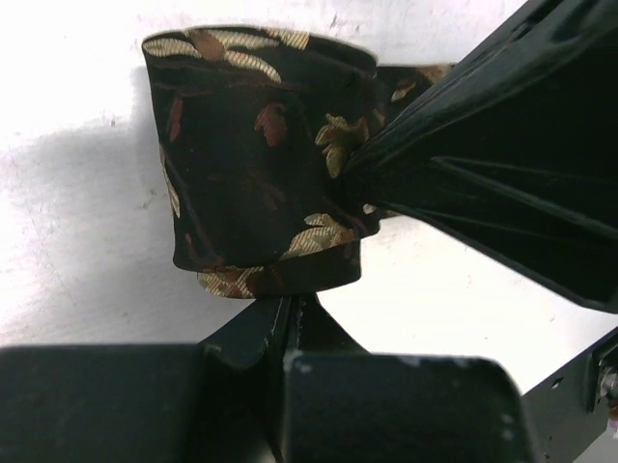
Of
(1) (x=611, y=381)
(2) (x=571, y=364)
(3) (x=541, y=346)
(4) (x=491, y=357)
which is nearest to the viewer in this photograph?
(4) (x=491, y=357)

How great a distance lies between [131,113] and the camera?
0.12 meters

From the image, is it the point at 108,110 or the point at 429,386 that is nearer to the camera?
the point at 429,386

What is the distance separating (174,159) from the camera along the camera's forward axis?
100 mm

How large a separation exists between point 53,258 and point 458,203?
126 millimetres

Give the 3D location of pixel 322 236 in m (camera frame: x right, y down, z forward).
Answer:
(0.004, 0.000, 0.108)

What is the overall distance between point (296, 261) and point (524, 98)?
66mm

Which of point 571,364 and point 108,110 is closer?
point 108,110

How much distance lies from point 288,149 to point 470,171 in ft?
0.15

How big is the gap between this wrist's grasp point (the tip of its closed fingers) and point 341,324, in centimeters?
5.4

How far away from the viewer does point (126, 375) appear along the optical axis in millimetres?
32

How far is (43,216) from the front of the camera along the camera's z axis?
0.12 metres

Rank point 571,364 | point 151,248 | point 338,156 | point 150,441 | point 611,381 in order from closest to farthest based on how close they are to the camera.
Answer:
point 150,441 → point 338,156 → point 151,248 → point 571,364 → point 611,381

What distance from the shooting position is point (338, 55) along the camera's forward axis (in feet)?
0.37

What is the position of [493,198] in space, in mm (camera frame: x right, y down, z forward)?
(46, -9, 93)

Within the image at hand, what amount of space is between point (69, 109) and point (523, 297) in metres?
0.29

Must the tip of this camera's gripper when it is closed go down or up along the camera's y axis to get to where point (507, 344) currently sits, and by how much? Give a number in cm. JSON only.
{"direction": "down", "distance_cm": 6.3}

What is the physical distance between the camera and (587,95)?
0.215ft

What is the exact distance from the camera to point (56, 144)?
116 mm

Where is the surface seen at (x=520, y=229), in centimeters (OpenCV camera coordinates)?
(5.4, -0.2, 9.5)

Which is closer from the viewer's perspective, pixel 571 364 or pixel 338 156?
pixel 338 156

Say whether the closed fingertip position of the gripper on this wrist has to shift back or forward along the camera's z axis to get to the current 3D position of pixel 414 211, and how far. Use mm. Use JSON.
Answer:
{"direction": "back", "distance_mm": 36}

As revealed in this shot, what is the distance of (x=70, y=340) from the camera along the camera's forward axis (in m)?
0.13

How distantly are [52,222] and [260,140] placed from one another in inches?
2.96

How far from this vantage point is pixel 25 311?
0.398 feet

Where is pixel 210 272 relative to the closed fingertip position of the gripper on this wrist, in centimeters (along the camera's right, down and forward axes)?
(-2.1, -0.7, -4.5)
